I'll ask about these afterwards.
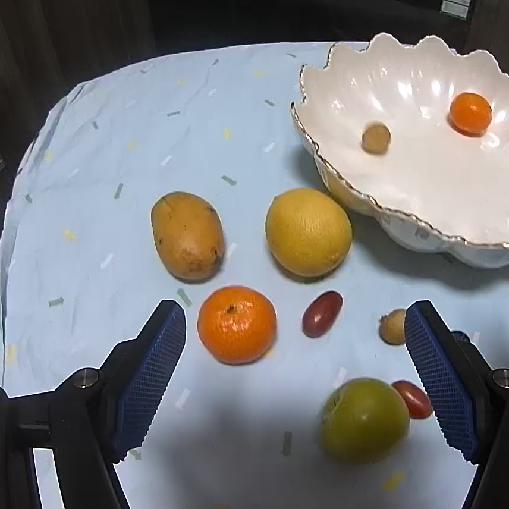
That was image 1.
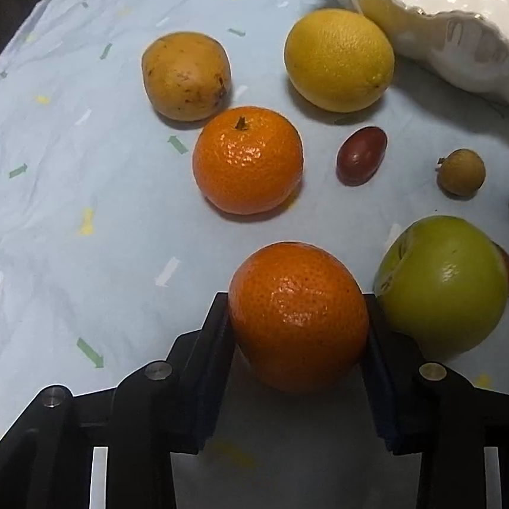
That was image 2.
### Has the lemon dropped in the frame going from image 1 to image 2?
No.

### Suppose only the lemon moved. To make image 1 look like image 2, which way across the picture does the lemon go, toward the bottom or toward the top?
Toward the top.

